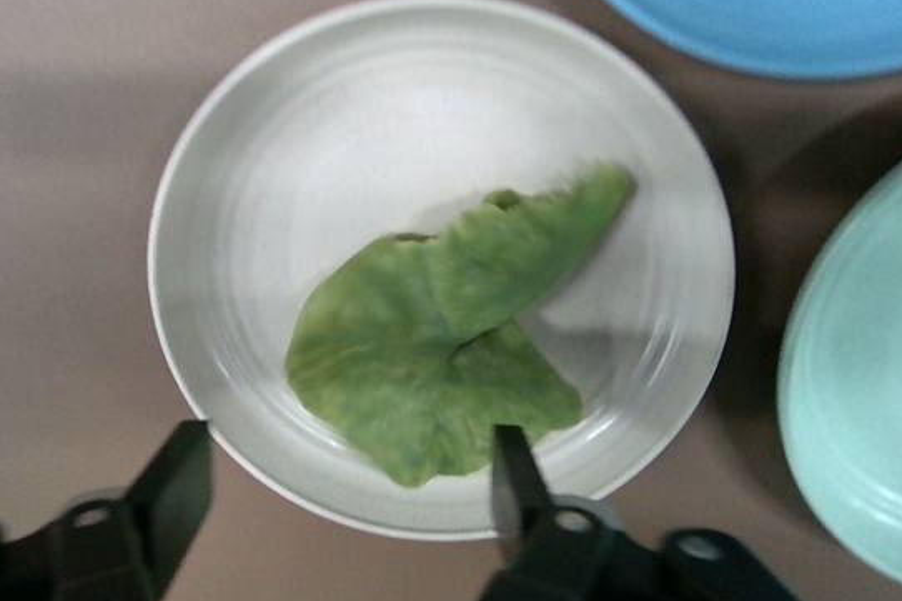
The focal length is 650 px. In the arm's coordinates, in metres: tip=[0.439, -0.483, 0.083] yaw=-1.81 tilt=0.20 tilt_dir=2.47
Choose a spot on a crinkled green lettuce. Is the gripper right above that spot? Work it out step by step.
Crinkled green lettuce: at (410, 355)
Going straight down, the gripper lands at: (380, 337)
Offset right in the picture ≈ 0.011 m
Offset up in the picture ≈ -0.008 m
Picture right, in the arm's axes = (cos(yaw), sin(yaw)) = (cos(-1.81), sin(-1.81)) = (-0.237, -0.972)
Picture up, in the arm's axes = (-sin(yaw), cos(yaw)) = (0.972, -0.237)
Move = offset right × picture right + offset up × picture up = 0.011 × (-0.237, -0.972) + (-0.008) × (0.972, -0.237) = (-0.010, -0.009) m
Target = tip + move = (0.439, -0.483) + (-0.010, -0.009) = (0.429, -0.492) m
Length of the move = √((-0.010)² + (-0.009)²) = 0.013 m
Lined up (within 0.02 m)? 0.013 < 0.02, so yes
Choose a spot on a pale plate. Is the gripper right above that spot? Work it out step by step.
Pale plate: at (376, 119)
Going straight down, the gripper lands at: (380, 337)
Offset right in the picture ≈ 0.001 m
Offset up in the picture ≈ 0.080 m
Picture right, in the arm's axes = (cos(yaw), sin(yaw)) = (cos(-1.81), sin(-1.81)) = (-0.237, -0.972)
Picture up, in the arm's axes = (-sin(yaw), cos(yaw)) = (0.972, -0.237)
Move = offset right × picture right + offset up × picture up = 0.001 × (-0.237, -0.972) + 0.080 × (0.972, -0.237) = (0.078, -0.020) m
Target = tip + move = (0.439, -0.483) + (0.078, -0.020) = (0.517, -0.503) m
Length of the move = √(0.078² + (-0.020)²) = 0.081 m
Lined up (within 0.02 m)? 0.081 ≥ 0.02, so no
